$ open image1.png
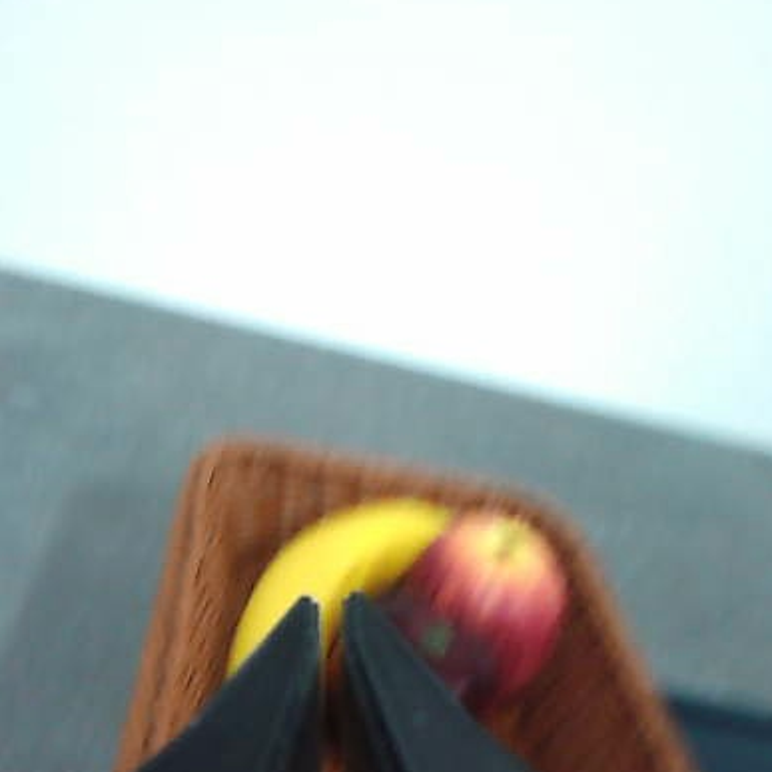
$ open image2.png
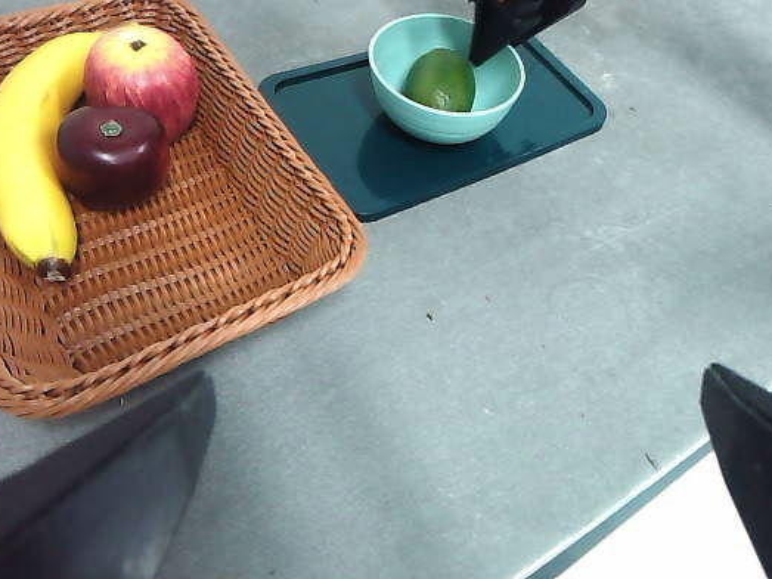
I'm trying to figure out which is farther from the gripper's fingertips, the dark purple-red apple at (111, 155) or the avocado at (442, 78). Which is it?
The avocado.
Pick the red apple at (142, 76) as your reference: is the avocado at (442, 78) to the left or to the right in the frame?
Right.
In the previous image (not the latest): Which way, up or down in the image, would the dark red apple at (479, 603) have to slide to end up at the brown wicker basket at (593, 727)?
Down.
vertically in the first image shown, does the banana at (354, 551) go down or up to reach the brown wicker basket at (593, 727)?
Down.
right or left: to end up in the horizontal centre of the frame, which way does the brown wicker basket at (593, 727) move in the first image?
Left.
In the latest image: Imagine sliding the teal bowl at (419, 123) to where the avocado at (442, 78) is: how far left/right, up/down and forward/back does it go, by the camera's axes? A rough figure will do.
2 cm to the right, 4 cm up and 2 cm forward.
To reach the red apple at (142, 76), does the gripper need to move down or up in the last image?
Up.
